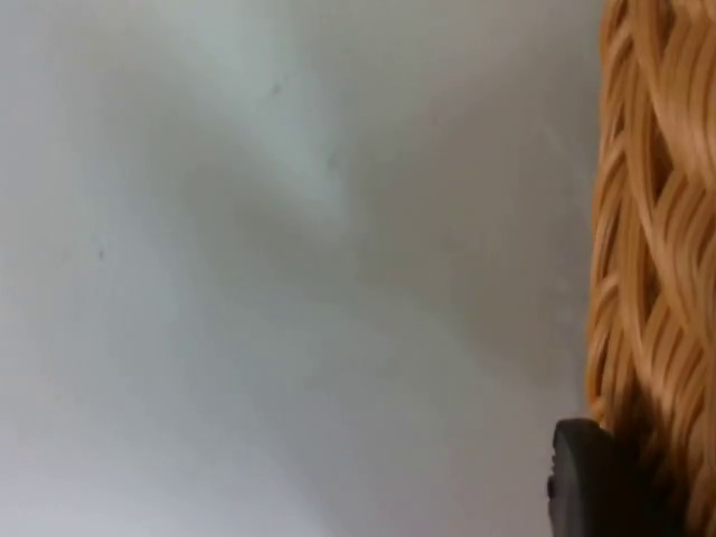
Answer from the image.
[request] Range to the spot at <511, 235>? (Unit: centimeters)
[reply] Approximately 13.9 cm
[request] Could you work out the distance between the spot at <417, 178> and the spot at <100, 71>? (Unit: centimeters)
[reply] Approximately 6.0 cm
[request] Tell me how far into the scene the spot at <99, 69> sits, measured from the camera. (Unit: centimeters)
[reply] Approximately 12.0 cm
[request] Say the depth of the spot at <463, 118>. (Unit: centimeters)
[reply] Approximately 13.0 cm
[request] Distance from camera to the spot at <393, 286>: does it exceed 7 cm? (yes/no)
[reply] Yes
[request] In the actual world, the spot at <511, 235> is how far from the spot at <393, 286>? (Unit: centimeters)
[reply] Approximately 2.6 cm
[request] What's the depth to the spot at <100, 71>? (Unit: centimeters)
[reply] Approximately 12.0 cm
